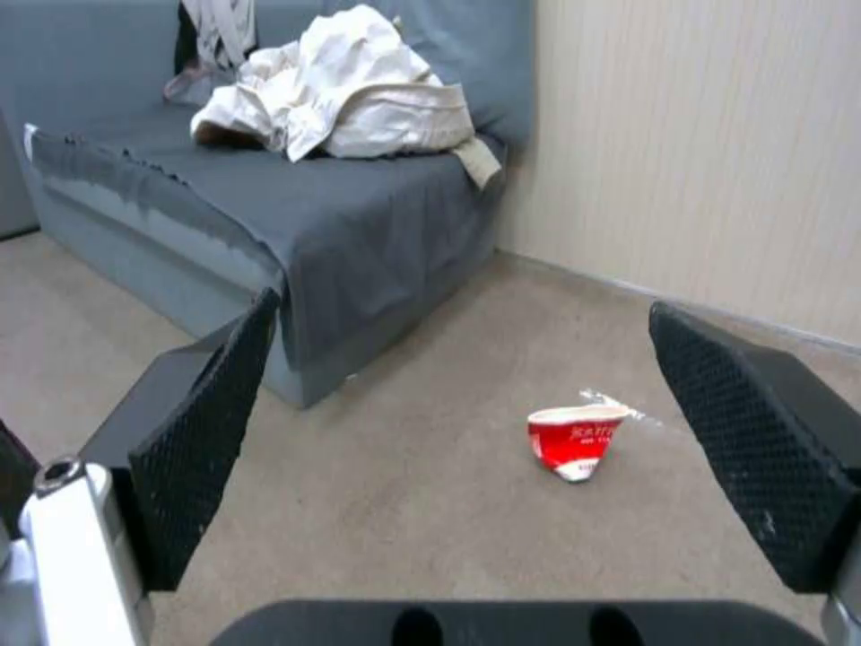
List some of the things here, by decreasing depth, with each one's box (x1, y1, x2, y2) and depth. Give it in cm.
white jacket: [191, 4, 500, 188]; 89.6 cm
gray sofa: [0, 0, 533, 406]; 75.1 cm
gray cloth: [33, 105, 501, 367]; 74.5 cm
crumpled red paper cup: [527, 404, 631, 482]; 68.1 cm

